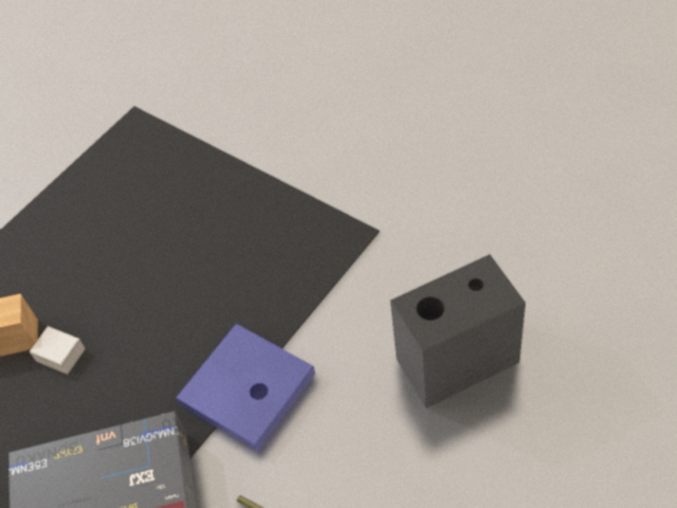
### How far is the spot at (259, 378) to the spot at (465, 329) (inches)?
5 inches.

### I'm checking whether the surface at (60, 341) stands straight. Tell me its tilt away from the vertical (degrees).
90°.

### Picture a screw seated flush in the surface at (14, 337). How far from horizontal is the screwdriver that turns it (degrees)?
0°.

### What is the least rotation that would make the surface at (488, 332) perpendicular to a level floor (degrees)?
0°.

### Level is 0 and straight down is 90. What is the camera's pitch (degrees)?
54°.

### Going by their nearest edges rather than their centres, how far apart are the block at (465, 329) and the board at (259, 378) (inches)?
2 inches.

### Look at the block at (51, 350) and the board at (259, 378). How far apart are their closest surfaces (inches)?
3 inches.

